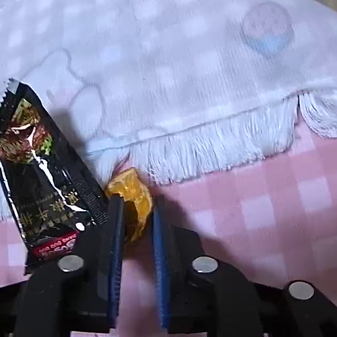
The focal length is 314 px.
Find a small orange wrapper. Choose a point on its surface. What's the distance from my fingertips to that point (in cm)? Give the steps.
Where the fingertips would meet: pixel (140, 212), depth ≈ 12.9 cm
Small orange wrapper: pixel (134, 202), depth ≈ 12.5 cm
Ahead = object depth − fingertip depth = 12.5 − 12.9 = -0.4 cm
Right of the fingertips ≈ -0.3 cm
Down from the fingertips ≈ -0.5 cm
Distance = √(ahead² + right² + down²) = √((-0.4)² + (-0.3)² + (-0.5)²) = 0.7 cm
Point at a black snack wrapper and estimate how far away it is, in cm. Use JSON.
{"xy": [40, 179], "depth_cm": 13.5}
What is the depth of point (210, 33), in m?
0.149
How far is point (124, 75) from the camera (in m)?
0.158
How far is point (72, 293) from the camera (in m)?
0.072
